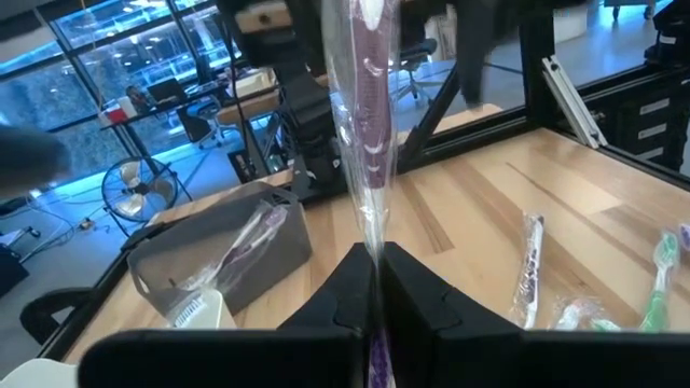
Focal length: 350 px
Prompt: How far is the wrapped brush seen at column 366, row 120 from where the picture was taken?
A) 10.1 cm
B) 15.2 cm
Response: A) 10.1 cm

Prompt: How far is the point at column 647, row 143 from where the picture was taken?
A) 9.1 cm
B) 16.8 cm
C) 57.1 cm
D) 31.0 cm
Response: C) 57.1 cm

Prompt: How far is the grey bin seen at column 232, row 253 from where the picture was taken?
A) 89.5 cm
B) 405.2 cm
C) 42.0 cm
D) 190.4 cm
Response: C) 42.0 cm

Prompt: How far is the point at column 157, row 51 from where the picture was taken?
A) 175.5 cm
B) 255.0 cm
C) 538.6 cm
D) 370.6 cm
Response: D) 370.6 cm

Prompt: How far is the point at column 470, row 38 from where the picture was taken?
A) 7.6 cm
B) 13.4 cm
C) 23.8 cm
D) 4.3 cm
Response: B) 13.4 cm

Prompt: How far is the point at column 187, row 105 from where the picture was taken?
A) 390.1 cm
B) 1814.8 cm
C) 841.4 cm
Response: A) 390.1 cm

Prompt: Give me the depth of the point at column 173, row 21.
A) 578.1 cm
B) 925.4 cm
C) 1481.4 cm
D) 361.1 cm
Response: D) 361.1 cm

